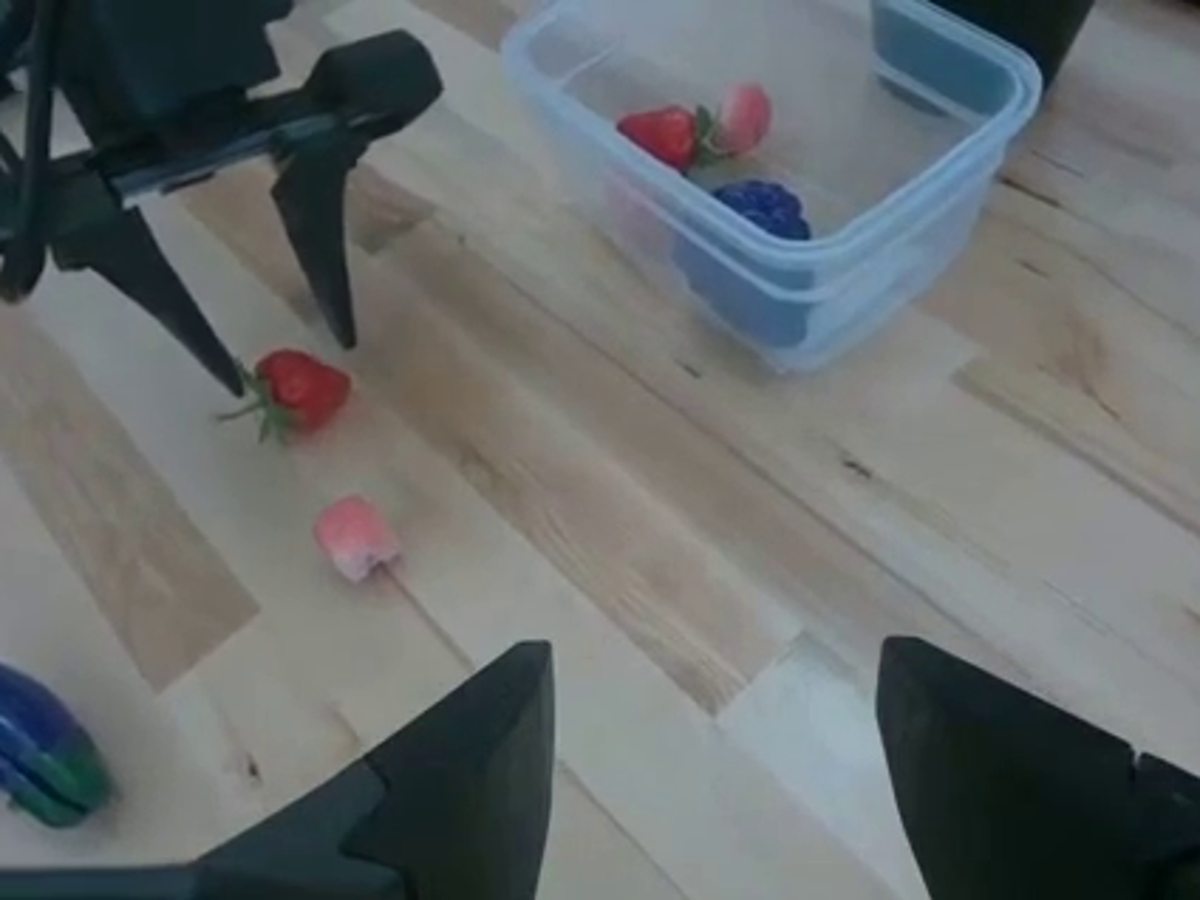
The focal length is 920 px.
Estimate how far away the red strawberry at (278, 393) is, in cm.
35.2
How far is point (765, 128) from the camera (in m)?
0.41
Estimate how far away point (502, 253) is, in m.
0.41
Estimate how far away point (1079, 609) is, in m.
0.30
